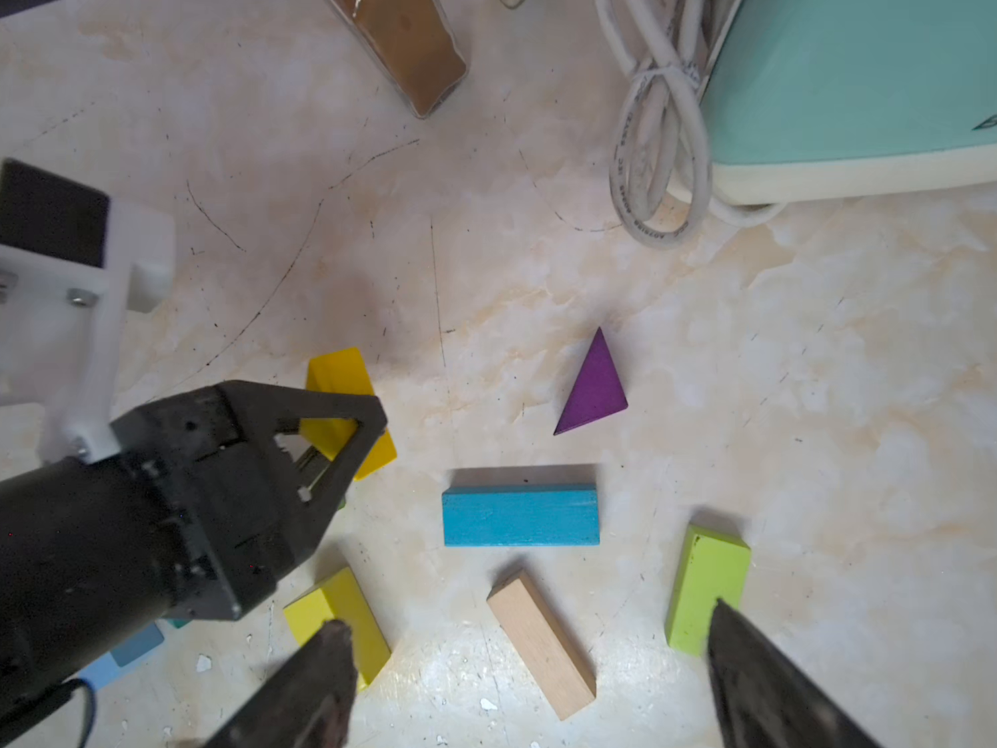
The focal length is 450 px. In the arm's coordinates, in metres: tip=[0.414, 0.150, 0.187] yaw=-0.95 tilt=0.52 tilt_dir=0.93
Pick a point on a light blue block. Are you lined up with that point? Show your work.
Light blue block: at (490, 515)
Spot straight below the gripper: (582, 495)
Offset right in the image ≈ -0.052 m
Offset up in the image ≈ -0.013 m
Image right, in the arm's axes = (cos(yaw), sin(yaw)) = (cos(-0.95), sin(-0.95)) = (0.582, -0.813)
Image up, in the arm's axes = (-sin(yaw), cos(yaw)) = (0.813, 0.582)
Move = offset right × image right + offset up × image up = -0.052 × (0.582, -0.813) + (-0.013) × (0.813, 0.582) = (-0.041, 0.035) m
Target = tip + move = (0.414, 0.150) + (-0.041, 0.035) = (0.373, 0.185) m
Length of the move = √((-0.041)² + 0.035²) = 0.054 m
Lined up (within 0.02 m)? 0.054 ≥ 0.02, so no
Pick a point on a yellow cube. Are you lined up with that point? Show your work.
Yellow cube: at (335, 602)
Spot straight below the gripper: (582, 495)
Offset right in the image ≈ -0.143 m
Offset up in the image ≈ -0.062 m
Image right, in the arm's axes = (cos(yaw), sin(yaw)) = (cos(-0.95), sin(-0.95)) = (0.582, -0.813)
Image up, in the arm's axes = (-sin(yaw), cos(yaw)) = (0.813, 0.582)
Move = offset right × image right + offset up × image up = -0.143 × (0.582, -0.813) + (-0.062) × (0.813, 0.582) = (-0.134, 0.080) m
Target = tip + move = (0.414, 0.150) + (-0.134, 0.080) = (0.280, 0.230) m
Length of the move = √((-0.134)² + 0.080²) = 0.156 m
Lined up (within 0.02 m)? 0.156 ≥ 0.02, so no
